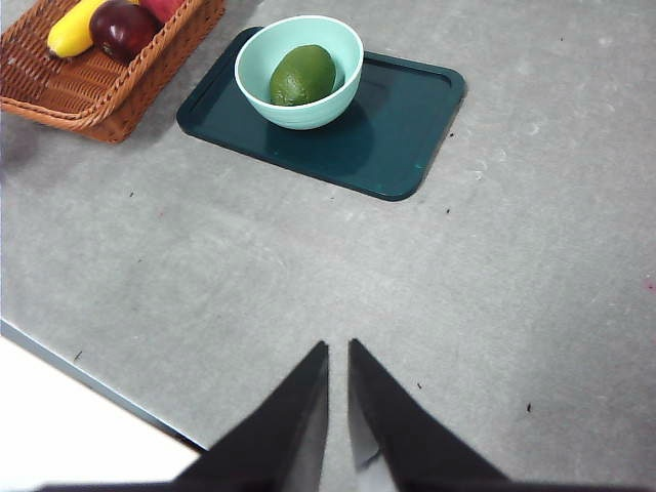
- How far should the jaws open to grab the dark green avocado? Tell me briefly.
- It's about 5.8 centimetres across.
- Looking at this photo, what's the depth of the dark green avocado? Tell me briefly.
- Estimated at 41.0 centimetres.
